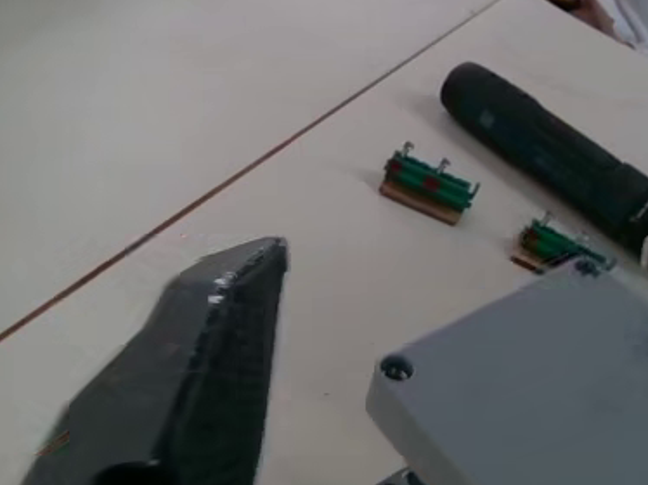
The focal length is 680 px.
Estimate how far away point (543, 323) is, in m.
0.18
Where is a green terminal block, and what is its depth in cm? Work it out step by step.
Pixel: (423, 187)
Edge pixels: (386, 164), (469, 203)
Apparent size = √((469 - 386)² + (203 - 164)²) = 92 px
Physical size ≈ 4.6 cm
Depth = focal length × physical size / apparent size = 680 × 4.6 / 92 = 34.0 cm
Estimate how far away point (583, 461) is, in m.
0.15
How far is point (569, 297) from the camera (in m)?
0.19
